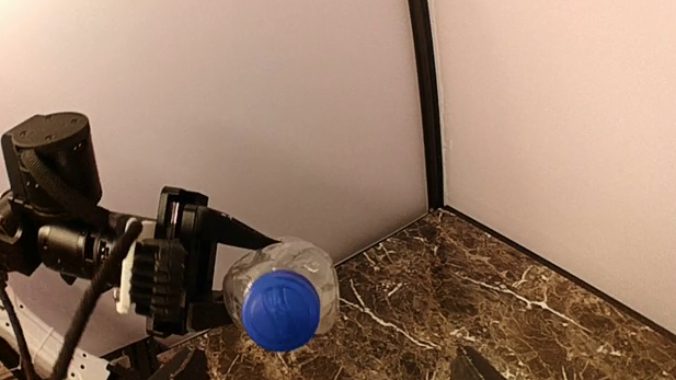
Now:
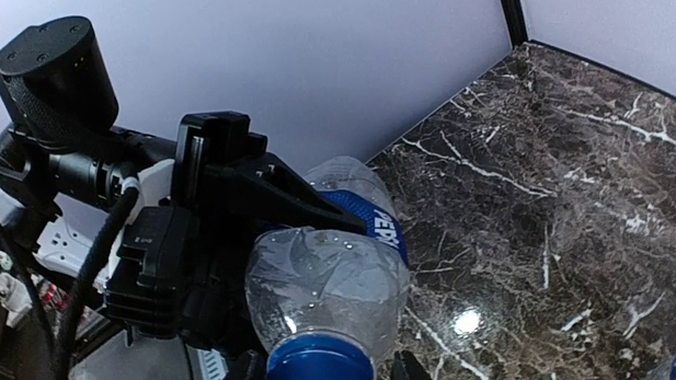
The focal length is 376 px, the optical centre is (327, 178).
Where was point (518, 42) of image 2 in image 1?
[434, 206]
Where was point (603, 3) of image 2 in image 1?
[512, 187]
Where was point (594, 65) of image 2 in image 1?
[496, 237]
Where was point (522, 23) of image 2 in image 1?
[440, 190]
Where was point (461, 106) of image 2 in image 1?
[372, 260]
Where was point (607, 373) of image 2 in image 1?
out of view
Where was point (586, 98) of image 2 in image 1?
[482, 267]
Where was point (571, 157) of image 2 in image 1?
[458, 317]
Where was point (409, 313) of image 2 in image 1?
out of view
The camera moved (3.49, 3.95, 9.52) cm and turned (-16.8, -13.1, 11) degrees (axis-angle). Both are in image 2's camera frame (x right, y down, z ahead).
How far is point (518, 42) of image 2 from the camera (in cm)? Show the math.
Same point in image 1: (434, 206)
Lens distortion: too large to triangulate
Depth by eye ≈ 70.0 cm
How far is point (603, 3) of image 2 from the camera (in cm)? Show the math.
Same point in image 1: (512, 187)
Lens distortion: too large to triangulate
Depth by eye ≈ 45.8 cm
